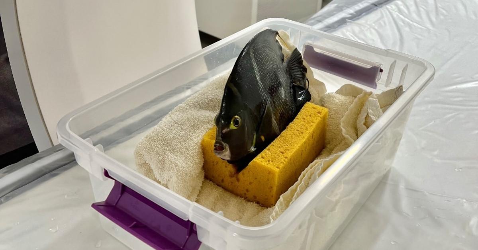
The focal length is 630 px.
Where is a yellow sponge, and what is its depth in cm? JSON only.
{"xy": [271, 159], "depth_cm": 69.3}
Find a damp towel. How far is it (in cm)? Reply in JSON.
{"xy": [197, 116], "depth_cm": 77.2}
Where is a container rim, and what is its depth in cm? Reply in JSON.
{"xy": [311, 190], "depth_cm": 61.5}
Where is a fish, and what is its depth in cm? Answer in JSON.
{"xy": [258, 98], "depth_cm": 71.9}
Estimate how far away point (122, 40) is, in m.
0.972
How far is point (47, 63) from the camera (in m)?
0.884
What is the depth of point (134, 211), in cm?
68.4
